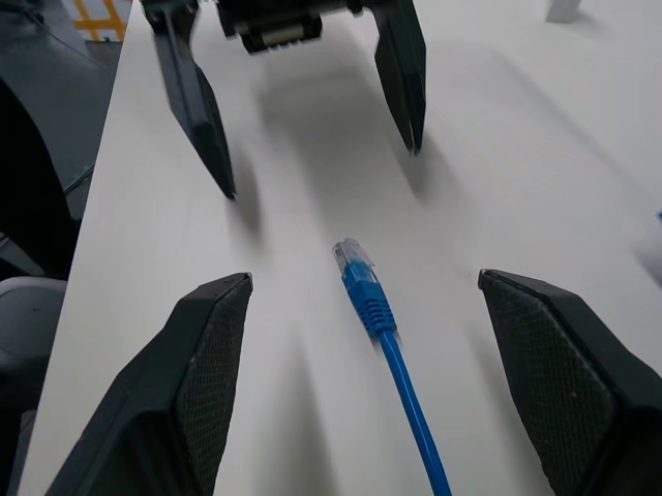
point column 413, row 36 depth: 16.4 centimetres
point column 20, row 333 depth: 25.8 centimetres
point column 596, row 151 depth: 20.1 centimetres
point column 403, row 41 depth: 16.2 centimetres
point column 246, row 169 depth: 20.1 centimetres
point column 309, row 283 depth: 16.2 centimetres
